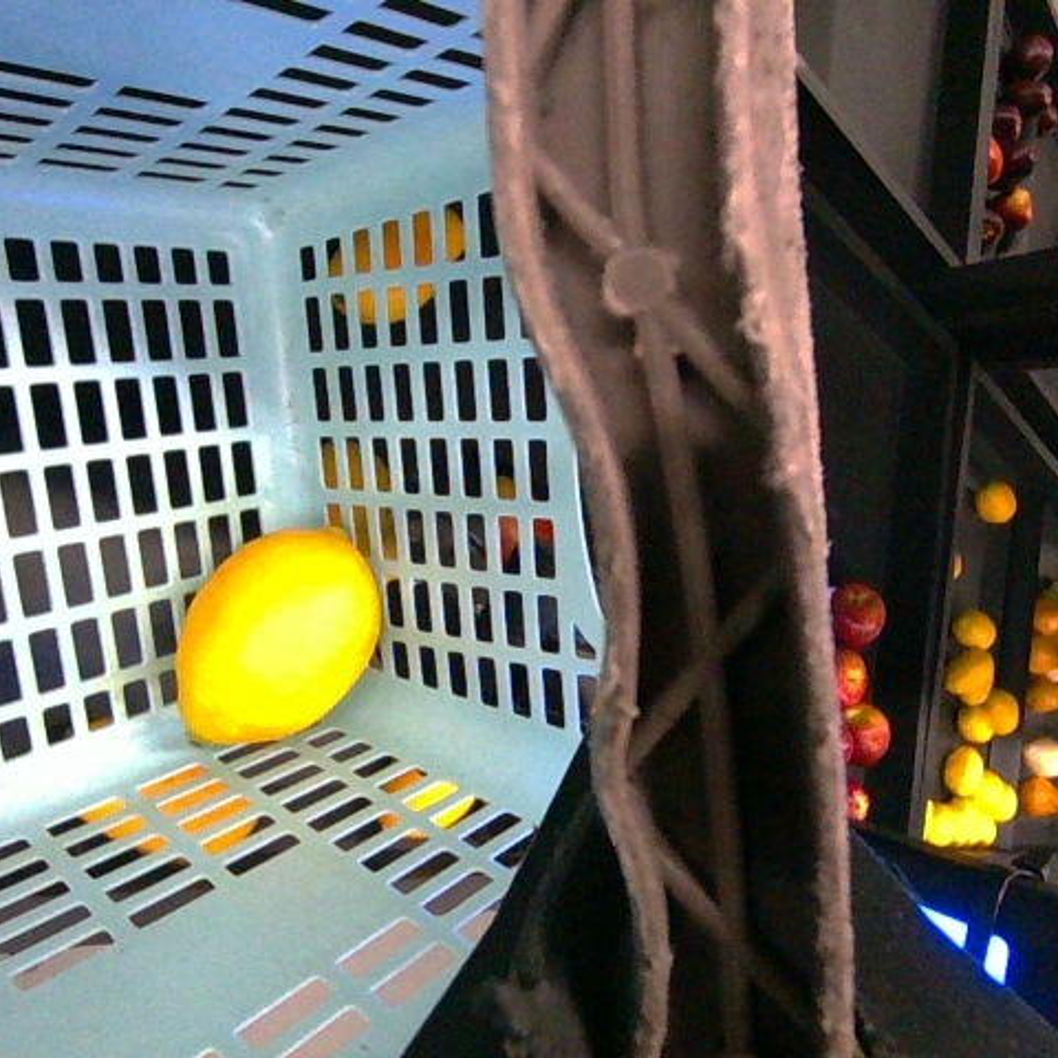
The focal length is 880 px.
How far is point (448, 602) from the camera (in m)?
0.323
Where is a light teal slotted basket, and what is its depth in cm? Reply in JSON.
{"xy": [76, 441], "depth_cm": 29.0}
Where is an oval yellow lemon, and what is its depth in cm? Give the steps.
Position in the image: (281, 633)
Endpoints: (273, 532), (285, 737)
Size in pixels = sqrt((285 - 273)^2 + (737 - 532)^2) = 205 px
Real size ≈ 7.6 cm
Distance = focal length * real size / size in pixels = 880 * 7.6 / 205 = 32.6 cm
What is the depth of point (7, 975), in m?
0.231
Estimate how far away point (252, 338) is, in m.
0.330
